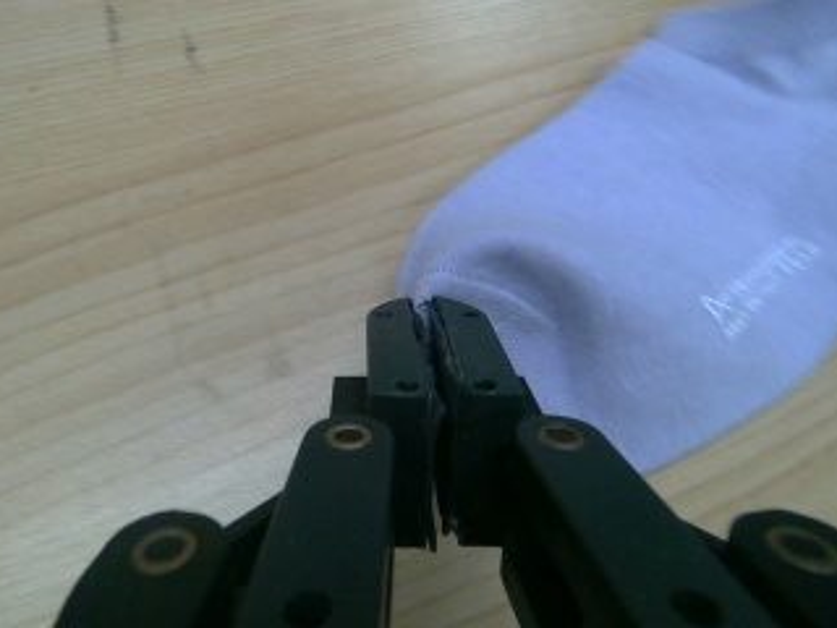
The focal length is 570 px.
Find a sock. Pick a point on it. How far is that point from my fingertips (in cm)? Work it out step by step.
Where the fingertips would meet: pixel (412, 352), depth ≈ 11.4 cm
Sock: pixel (673, 242), depth ≈ 13.1 cm
Ahead = object depth - fingertip depth = 13.1 - 11.4 = 1.7 cm
Right of the fingertips ≈ 6.2 cm
Down from the fingertips ≈ -2.4 cm
Total distance = √(ahead² + right² + down²) = √(1.7² + 6.2² + (-2.4)²) = 6.9 cm
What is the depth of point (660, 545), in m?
0.053
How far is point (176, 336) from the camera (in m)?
0.133
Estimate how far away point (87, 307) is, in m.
0.135
